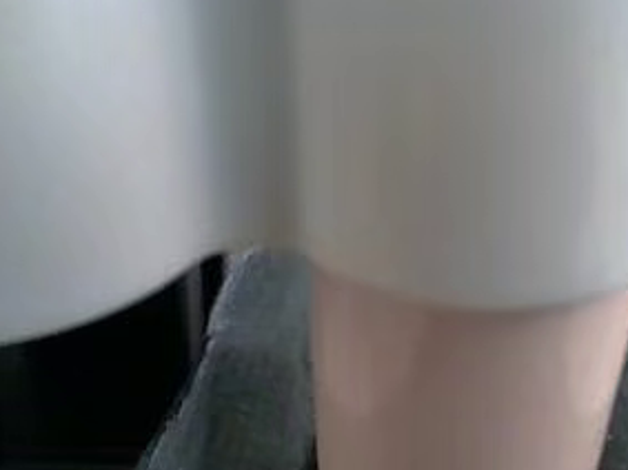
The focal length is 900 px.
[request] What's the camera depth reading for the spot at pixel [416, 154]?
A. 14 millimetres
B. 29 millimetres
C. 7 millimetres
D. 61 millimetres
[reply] D
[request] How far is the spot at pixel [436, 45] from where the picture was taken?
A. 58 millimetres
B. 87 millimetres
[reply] A
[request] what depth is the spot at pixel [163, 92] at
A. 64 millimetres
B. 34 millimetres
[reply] A
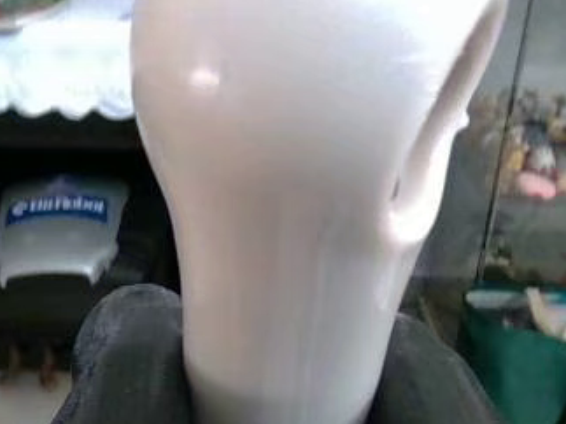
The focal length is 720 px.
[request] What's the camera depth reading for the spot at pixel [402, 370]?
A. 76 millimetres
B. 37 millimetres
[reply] A
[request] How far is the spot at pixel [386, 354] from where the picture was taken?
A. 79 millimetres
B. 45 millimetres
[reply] A
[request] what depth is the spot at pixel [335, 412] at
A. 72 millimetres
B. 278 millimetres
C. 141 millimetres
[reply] A
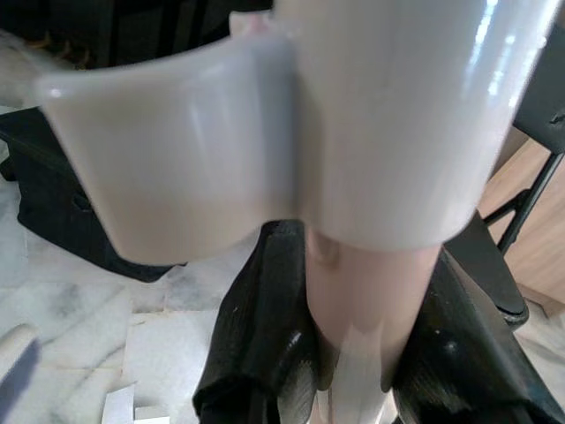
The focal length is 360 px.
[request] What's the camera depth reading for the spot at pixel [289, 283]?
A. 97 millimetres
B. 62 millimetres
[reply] B
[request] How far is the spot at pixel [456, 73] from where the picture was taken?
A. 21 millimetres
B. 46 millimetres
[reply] B
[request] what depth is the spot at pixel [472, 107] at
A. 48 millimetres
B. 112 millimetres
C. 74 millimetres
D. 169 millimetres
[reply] A
